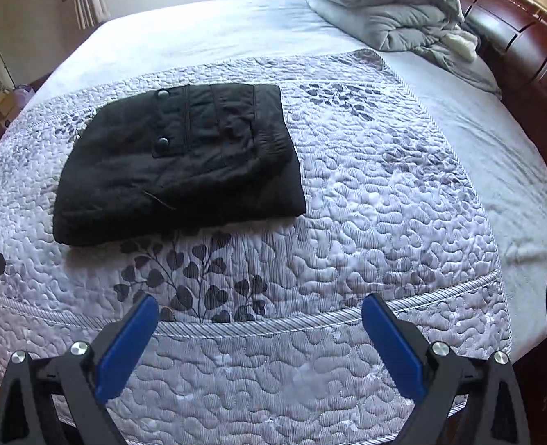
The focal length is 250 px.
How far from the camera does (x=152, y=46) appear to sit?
25.44 inches

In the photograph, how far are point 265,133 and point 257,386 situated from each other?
27.9 centimetres

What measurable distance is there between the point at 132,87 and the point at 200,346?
62.0 centimetres

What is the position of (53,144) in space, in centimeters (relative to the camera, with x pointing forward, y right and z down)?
(38.9, -50.0, -18.4)

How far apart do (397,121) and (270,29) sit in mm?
603

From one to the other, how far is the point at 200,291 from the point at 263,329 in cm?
8.3

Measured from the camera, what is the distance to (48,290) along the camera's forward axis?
0.787ft

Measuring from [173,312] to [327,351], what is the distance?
17.8cm

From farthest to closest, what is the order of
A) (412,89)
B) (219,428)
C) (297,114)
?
(412,89) → (297,114) → (219,428)

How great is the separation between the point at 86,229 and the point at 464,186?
22.97 inches

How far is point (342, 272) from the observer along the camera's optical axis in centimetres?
28.6

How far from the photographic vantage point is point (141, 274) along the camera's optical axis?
0.272 meters

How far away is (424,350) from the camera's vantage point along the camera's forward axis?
7.0 cm

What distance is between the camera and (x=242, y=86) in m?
0.308

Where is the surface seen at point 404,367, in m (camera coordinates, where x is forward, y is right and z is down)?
(0.073, 0.050, 0.053)

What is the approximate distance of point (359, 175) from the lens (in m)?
0.352

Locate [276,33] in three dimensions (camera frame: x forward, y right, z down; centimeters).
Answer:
(68.0, 1.9, -64.5)

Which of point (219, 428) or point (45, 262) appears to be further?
point (45, 262)

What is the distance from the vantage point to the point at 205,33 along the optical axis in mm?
687

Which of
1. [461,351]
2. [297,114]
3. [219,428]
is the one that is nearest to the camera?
[219,428]

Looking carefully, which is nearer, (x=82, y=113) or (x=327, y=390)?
(x=327, y=390)

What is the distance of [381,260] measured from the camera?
291 millimetres

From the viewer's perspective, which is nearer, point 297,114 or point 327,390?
point 327,390
